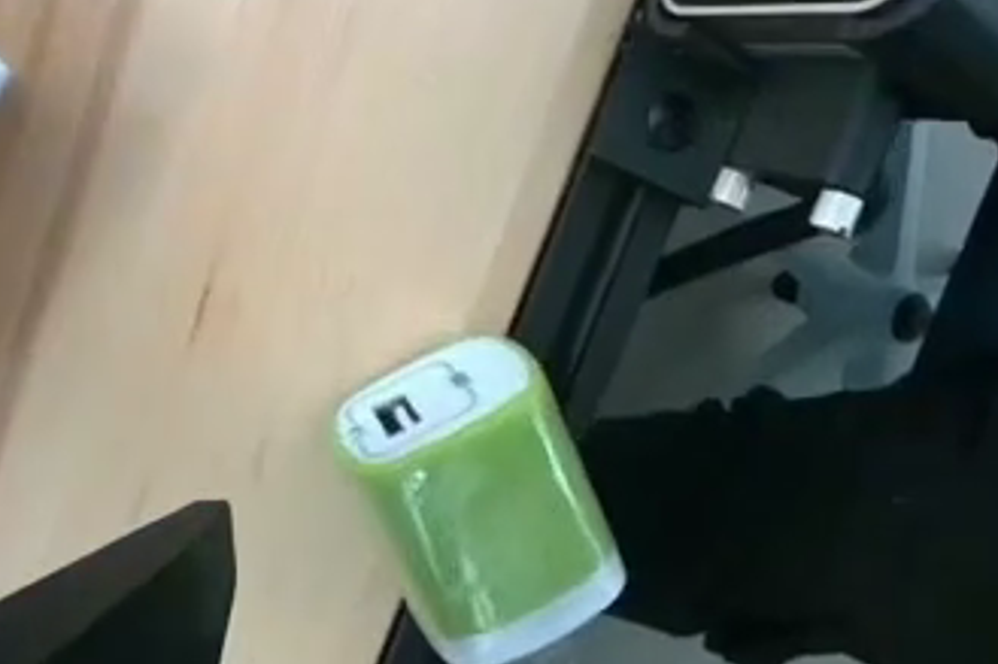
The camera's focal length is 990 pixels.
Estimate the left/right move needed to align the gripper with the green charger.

0.8cm left

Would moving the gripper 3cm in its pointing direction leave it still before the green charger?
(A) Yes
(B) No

(B)

